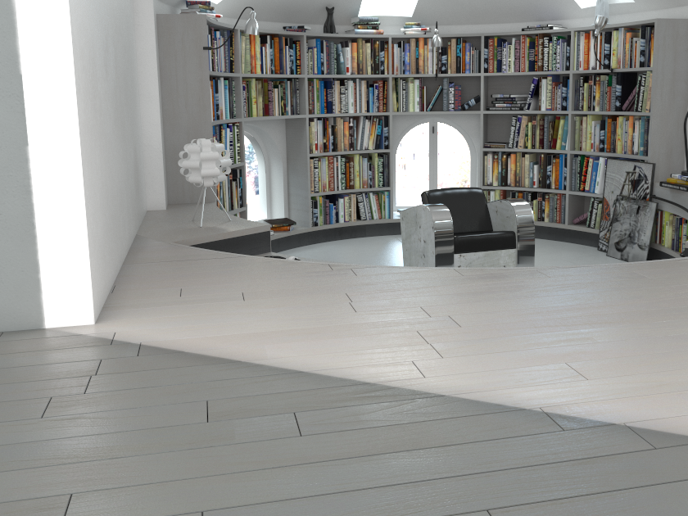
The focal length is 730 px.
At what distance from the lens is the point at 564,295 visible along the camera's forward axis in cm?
281

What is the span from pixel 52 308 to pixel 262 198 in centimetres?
1547

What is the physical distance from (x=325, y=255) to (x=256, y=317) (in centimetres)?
414

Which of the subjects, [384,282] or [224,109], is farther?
[224,109]

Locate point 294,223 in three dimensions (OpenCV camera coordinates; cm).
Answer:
(-48, -34, 705)

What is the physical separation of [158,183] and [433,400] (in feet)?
11.9

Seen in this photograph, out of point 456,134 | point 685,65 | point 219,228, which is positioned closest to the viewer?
point 219,228

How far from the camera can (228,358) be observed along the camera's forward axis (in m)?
2.24

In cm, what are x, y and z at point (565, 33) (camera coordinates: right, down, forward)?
(219, -221, 699)

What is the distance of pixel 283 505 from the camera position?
1449 mm

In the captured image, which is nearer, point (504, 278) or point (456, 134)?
point (504, 278)

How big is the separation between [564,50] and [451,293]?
15.5 ft

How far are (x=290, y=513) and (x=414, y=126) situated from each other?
677cm

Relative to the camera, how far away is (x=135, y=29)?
483 centimetres

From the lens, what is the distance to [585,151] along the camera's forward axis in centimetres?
681

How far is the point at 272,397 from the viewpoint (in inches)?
76.8

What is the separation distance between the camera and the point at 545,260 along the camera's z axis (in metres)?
6.37

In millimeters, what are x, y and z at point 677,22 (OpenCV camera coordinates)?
(2781, -1960, 5853)

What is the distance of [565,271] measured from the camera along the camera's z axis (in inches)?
125

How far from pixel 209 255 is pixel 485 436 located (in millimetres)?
2248

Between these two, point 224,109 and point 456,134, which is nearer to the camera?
point 224,109

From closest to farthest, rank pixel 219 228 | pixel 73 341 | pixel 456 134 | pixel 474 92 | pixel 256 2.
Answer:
pixel 73 341 < pixel 219 228 < pixel 256 2 < pixel 474 92 < pixel 456 134

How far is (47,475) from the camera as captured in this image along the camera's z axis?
1.59 metres
